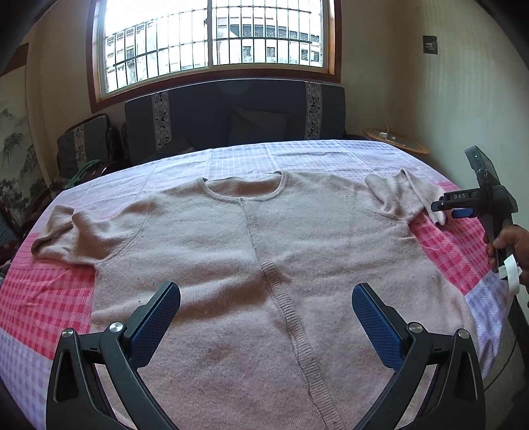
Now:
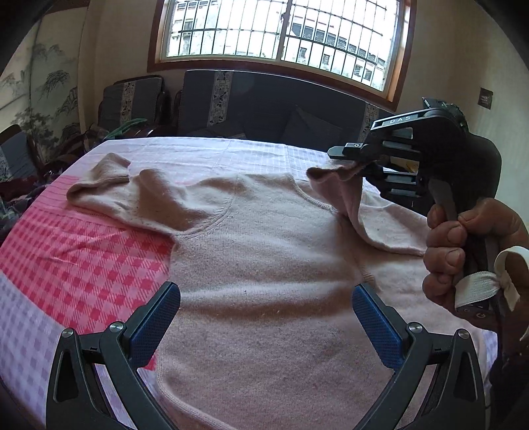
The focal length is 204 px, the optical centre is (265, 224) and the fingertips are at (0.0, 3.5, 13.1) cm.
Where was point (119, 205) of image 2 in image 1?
[65, 249]
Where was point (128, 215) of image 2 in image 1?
[70, 256]
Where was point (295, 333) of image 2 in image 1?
[181, 336]
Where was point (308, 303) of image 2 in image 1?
[192, 305]
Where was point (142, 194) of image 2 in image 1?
[80, 235]
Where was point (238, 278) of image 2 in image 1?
[139, 291]
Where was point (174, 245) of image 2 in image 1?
[96, 272]
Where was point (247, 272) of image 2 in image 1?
[145, 284]
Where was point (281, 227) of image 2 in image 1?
[182, 234]
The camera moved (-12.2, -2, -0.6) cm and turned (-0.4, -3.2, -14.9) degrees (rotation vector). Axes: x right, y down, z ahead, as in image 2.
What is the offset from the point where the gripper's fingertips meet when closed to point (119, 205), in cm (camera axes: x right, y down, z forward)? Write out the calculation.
Same point in image 1: (65, 249)
Lens distortion: too large to triangulate
Estimated depth: about 25.7 cm
Right of the camera: about -22.8 cm
Down from the camera: about -3.0 cm
Offset = (right, down, depth) - fingertips = (-22.8, -3.0, 25.7) - (0.0, 3.5, 13.1) = (-22.8, -6.5, 12.6) cm
Between the fingers? no
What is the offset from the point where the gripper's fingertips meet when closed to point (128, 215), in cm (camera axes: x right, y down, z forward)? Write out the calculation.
Same point in image 1: (70, 256)
Lens distortion: too large to triangulate
Estimated depth: about 24.3 cm
Right of the camera: about -19.5 cm
Down from the camera: about -1.2 cm
Offset = (right, down, depth) - fingertips = (-19.5, -1.2, 24.3) - (0.0, 3.5, 13.1) = (-19.5, -4.7, 11.2) cm
Between the fingers? no
